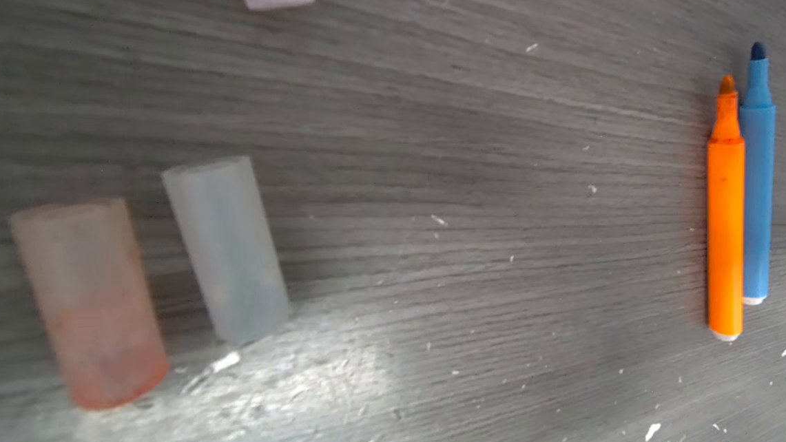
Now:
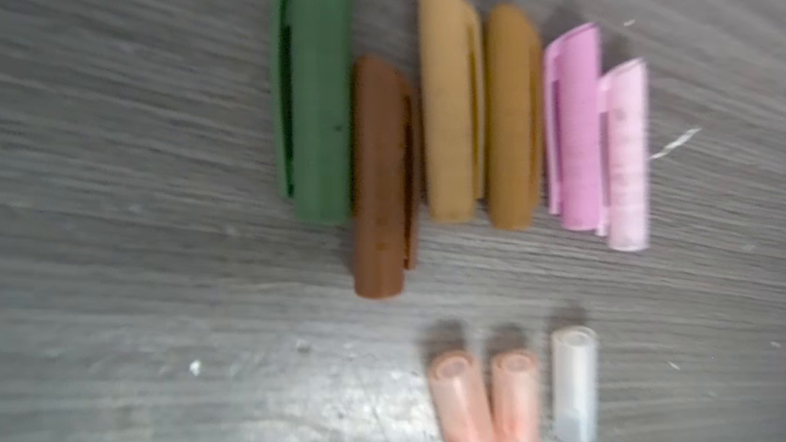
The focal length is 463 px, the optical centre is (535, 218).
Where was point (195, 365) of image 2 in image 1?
out of view
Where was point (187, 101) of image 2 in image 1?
out of view
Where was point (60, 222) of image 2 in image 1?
out of view
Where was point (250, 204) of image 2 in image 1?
out of view
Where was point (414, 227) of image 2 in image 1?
out of view
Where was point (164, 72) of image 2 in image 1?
out of view
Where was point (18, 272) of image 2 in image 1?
out of view
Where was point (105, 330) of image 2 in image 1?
out of view
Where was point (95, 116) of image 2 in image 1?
out of view
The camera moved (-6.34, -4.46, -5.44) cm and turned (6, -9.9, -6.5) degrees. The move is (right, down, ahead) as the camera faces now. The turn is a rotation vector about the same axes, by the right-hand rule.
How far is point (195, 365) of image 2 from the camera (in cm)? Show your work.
Same point in image 1: out of view, so can't triangulate
Depth by eye ≈ 12.0 cm
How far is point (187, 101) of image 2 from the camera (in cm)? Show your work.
Same point in image 1: out of view, so can't triangulate
Depth by eye ≈ 10.8 cm
